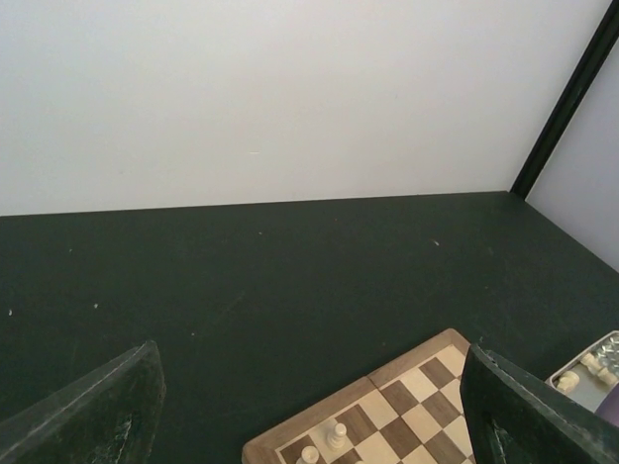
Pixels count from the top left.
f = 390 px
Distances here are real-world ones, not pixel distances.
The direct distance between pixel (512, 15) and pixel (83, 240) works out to 75.9 cm.
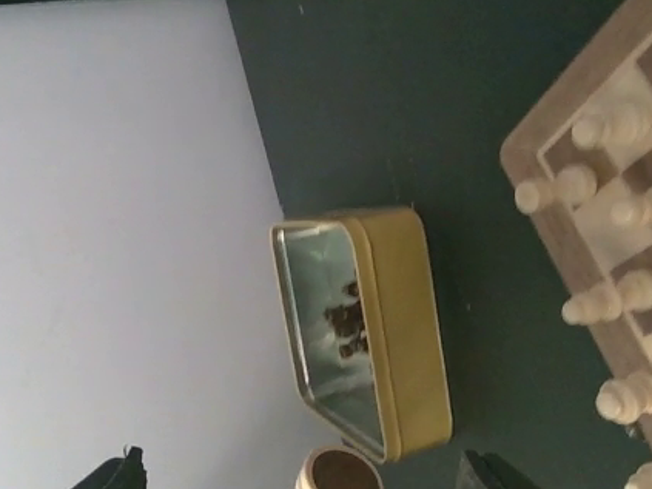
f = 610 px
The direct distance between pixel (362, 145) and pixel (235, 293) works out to 31.6 cm.
